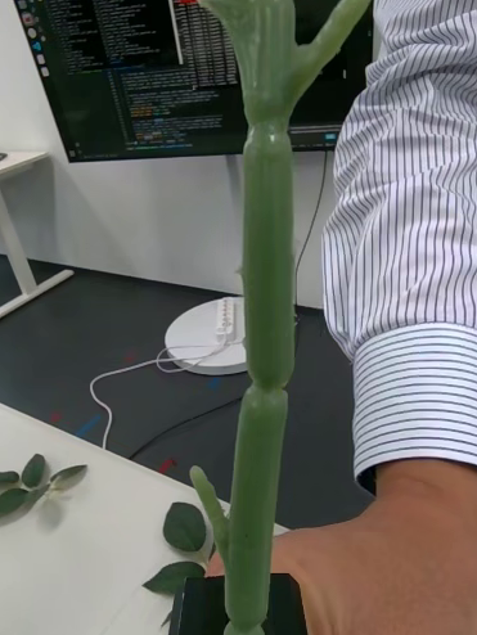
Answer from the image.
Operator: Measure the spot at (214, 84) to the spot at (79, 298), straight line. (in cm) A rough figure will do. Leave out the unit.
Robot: 149
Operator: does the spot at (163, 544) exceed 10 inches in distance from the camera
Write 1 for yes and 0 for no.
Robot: 1
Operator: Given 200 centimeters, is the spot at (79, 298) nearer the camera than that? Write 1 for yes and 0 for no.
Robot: 0
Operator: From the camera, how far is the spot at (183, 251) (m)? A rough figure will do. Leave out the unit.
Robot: 2.51
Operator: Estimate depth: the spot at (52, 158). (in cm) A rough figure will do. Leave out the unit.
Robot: 263
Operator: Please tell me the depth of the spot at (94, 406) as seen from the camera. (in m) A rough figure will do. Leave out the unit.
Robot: 1.94
